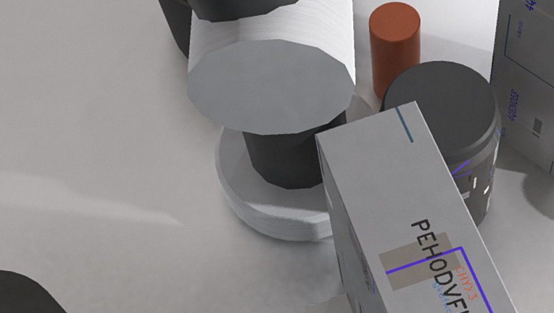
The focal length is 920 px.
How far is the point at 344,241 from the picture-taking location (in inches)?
21.46

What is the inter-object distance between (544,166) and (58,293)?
1.258 feet

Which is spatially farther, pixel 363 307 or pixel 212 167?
pixel 212 167

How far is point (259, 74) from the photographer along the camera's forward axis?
0.53 m

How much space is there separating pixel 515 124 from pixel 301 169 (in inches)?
6.58

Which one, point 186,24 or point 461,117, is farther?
point 186,24

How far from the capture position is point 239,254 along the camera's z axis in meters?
0.70

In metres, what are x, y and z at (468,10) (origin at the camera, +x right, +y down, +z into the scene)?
(0.164, -0.125, 0.792)

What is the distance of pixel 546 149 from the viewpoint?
683 mm

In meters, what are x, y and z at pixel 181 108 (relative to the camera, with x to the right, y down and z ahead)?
(-0.081, -0.041, 0.779)

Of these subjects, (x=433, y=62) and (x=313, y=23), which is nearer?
(x=313, y=23)

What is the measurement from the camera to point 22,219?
2.440 ft

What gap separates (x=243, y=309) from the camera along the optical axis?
0.68m

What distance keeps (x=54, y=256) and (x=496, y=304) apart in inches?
15.53

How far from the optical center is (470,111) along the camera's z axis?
23.29 inches

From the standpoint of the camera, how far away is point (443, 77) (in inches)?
23.91
